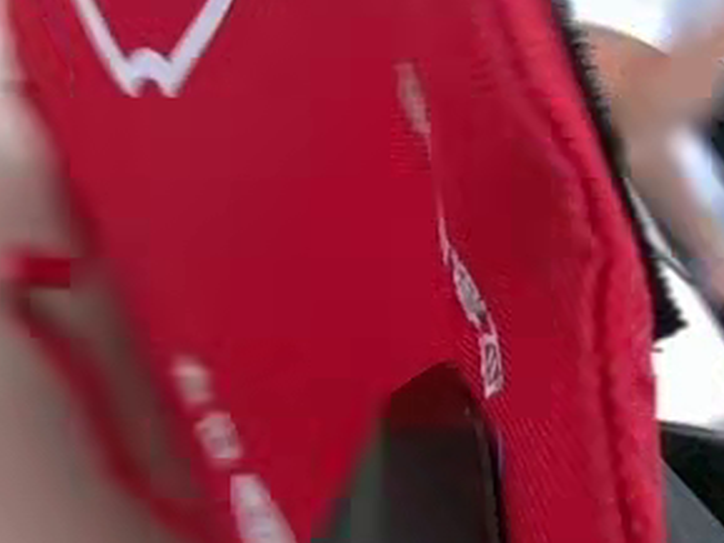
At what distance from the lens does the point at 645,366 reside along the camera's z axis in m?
0.06

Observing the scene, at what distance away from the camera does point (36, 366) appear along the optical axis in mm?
200

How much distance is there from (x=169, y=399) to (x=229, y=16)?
96mm

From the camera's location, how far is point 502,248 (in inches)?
2.69

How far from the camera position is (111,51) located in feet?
0.59

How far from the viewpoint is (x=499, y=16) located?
0.07 meters

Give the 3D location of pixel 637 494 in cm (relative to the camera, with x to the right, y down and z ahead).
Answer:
(1.7, 1.4, 5.9)

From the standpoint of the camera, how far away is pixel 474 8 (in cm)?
7.0

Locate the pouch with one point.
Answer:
(319,148)

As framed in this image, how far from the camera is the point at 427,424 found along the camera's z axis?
74 millimetres

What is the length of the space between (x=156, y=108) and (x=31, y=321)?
6.4cm

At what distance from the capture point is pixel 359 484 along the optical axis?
0.07m

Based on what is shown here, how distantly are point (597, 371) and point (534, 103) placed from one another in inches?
0.71

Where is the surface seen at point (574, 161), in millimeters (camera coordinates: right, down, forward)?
(14, -7, 63)
